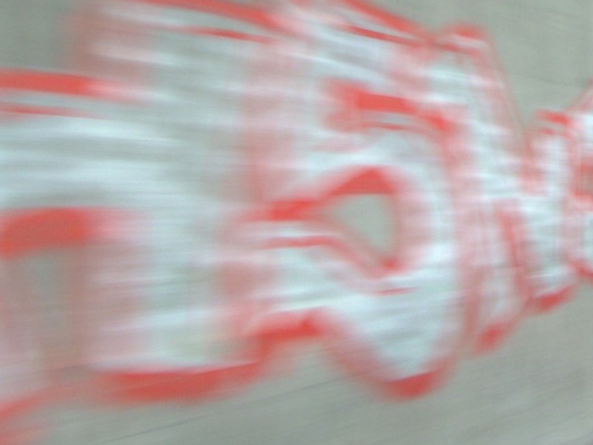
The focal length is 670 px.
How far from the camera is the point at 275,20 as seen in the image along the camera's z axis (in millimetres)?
2124

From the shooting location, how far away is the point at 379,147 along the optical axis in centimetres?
244

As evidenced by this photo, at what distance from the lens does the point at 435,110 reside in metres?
2.61

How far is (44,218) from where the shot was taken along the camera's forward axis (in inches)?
66.5

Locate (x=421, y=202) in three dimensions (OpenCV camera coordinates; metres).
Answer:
(0.49, -0.07, 2.58)

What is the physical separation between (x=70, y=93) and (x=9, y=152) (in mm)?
204

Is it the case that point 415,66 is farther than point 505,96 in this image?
No

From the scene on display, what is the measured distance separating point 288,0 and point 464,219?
119cm

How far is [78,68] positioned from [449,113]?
1.51m

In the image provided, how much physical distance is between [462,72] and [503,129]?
0.36 meters

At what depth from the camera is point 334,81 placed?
2.29m

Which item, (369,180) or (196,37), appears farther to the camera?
(369,180)

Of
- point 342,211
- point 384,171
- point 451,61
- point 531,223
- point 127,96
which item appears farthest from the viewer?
point 531,223

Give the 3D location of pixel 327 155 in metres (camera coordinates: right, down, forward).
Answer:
(0.11, -0.22, 2.29)

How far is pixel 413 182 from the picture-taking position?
8.37 ft

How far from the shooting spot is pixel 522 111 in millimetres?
3002

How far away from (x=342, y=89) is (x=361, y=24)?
9.4 inches

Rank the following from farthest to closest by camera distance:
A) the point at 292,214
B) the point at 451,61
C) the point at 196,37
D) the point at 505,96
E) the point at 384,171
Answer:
the point at 505,96 > the point at 451,61 > the point at 384,171 > the point at 292,214 > the point at 196,37

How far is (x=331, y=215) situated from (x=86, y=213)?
83 cm

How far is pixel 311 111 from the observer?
223cm

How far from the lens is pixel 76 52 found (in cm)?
171

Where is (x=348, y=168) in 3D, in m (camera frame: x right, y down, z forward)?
(0.18, -0.18, 2.34)

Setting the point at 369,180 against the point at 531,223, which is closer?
the point at 369,180
